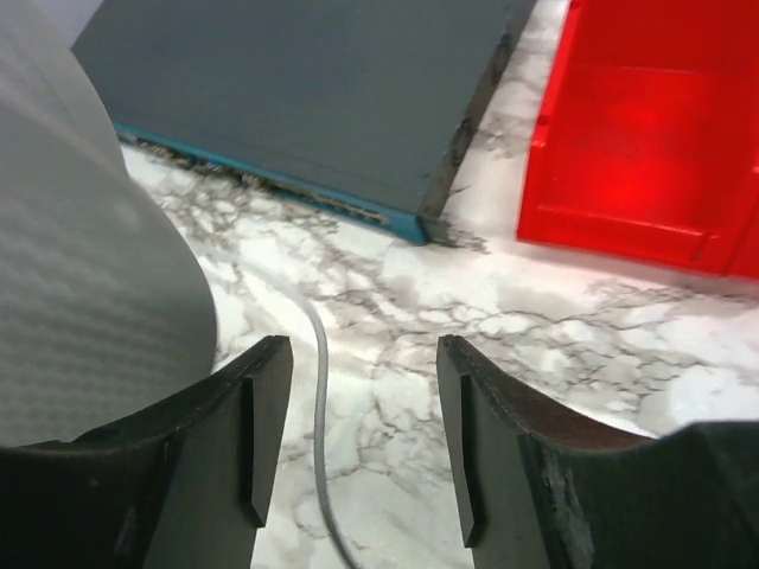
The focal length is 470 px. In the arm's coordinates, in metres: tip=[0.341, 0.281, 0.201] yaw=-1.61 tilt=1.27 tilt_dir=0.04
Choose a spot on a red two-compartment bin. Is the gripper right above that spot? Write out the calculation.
Red two-compartment bin: at (644, 166)
Where the gripper would land: (445, 415)
Gap right in the picture ≈ 0.153 m
Gap up in the picture ≈ 0.162 m
Picture right, in the arm's axes = (cos(yaw), sin(yaw)) = (cos(-1.61), sin(-1.61)) = (-0.039, -0.999)
Picture up, in the arm's axes = (-sin(yaw), cos(yaw)) = (0.999, -0.039)
Move = gap right · picture right + gap up · picture up = 0.153 · (-0.039, -0.999) + 0.162 · (0.999, -0.039) = (0.156, -0.159) m
Goal = tip + move = (0.341, 0.281) + (0.156, -0.159) = (0.497, 0.122) m
Length of the move = √(0.156² + (-0.159)²) = 0.223 m
Lined up (within 0.02 m)? 0.223 ≥ 0.02, so no
